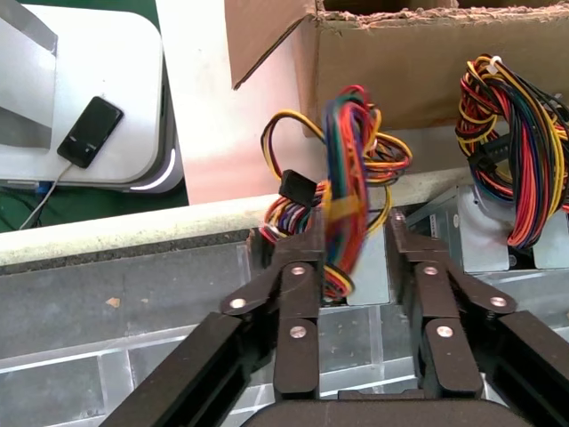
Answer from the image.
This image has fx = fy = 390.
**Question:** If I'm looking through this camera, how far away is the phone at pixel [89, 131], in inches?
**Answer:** Depth: 36 in.

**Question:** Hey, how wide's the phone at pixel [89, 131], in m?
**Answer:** Close to 0.08 m.

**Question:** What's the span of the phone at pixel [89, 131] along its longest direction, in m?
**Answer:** Roughly 0.16 m at its longest.

